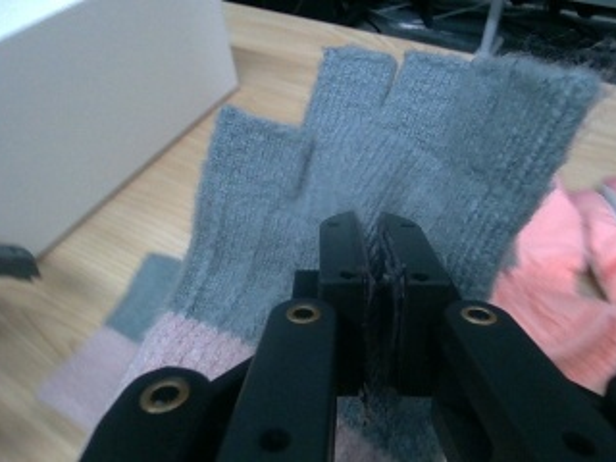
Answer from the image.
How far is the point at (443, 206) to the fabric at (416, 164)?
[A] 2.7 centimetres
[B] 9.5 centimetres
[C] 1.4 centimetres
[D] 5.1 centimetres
C
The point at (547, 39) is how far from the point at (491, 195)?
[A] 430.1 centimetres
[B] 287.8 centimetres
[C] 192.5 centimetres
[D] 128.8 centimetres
C
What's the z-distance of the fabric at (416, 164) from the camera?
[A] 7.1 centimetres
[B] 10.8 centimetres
B
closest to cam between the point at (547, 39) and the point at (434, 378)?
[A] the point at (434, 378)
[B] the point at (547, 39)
A
